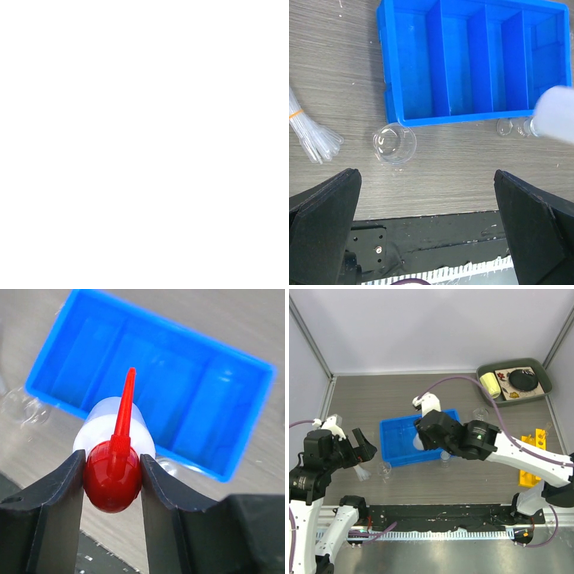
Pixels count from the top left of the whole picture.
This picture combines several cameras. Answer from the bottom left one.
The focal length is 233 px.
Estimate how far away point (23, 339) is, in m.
0.45
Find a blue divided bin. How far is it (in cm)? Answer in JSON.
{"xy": [98, 354], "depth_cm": 44.6}
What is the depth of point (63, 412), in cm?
44.1
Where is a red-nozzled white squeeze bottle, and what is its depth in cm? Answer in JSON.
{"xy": [98, 422], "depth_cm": 15.3}
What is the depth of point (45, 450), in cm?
43.6
